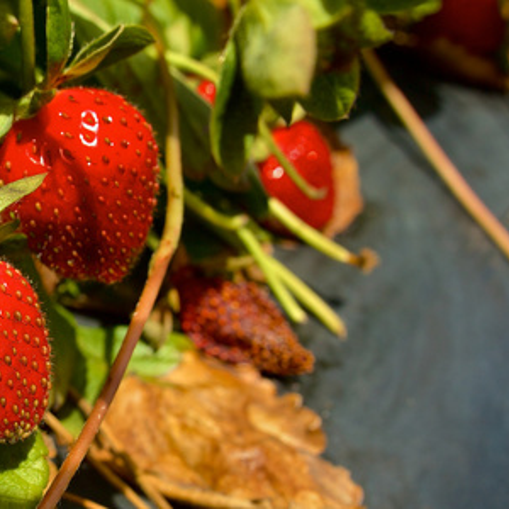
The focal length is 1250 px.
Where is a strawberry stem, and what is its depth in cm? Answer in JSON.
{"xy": [270, 267], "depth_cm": 31.0}
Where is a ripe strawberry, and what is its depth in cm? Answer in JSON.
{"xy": [80, 182], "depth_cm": 22.8}
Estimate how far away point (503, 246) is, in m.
0.353
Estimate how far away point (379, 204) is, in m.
0.358
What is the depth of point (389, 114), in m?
0.380
